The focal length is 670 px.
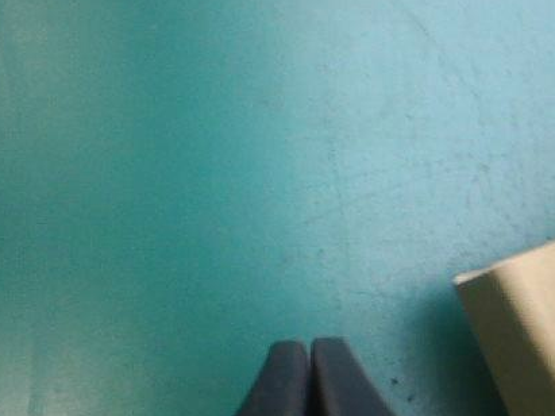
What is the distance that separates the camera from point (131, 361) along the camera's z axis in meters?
0.30

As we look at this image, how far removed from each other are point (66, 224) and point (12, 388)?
76 mm

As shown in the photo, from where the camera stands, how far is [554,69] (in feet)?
1.07

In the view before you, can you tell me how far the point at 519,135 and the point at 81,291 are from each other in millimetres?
219

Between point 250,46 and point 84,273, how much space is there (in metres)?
0.13

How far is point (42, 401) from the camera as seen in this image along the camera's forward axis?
0.30 metres

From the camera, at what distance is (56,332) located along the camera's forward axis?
12.07 inches

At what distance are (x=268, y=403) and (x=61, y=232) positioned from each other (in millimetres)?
242

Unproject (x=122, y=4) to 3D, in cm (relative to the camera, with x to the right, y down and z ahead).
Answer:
(-7.6, -10.0, 33.3)

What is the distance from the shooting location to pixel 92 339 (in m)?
0.31

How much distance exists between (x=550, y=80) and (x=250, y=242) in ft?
0.55

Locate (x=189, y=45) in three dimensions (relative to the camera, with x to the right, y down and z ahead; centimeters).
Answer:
(-4.3, -7.9, 32.9)

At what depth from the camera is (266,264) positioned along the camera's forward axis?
1.016 feet

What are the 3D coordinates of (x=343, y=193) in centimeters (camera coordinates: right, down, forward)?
(3.2, -0.7, 31.7)

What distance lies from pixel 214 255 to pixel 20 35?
14.3 centimetres

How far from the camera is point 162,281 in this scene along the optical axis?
309 mm

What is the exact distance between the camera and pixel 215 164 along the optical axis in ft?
1.04

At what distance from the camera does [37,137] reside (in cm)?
32.2
